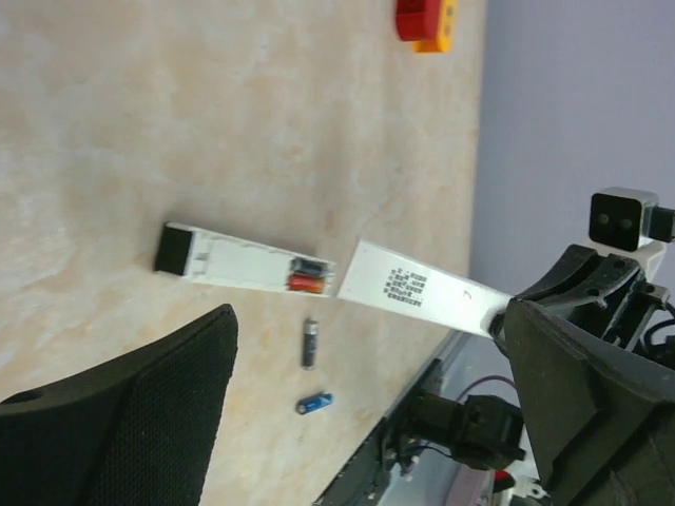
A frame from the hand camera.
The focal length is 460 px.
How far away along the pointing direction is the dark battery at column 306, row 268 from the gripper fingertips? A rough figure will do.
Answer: 5 in
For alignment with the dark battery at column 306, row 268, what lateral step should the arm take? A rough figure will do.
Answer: 2 in to the left
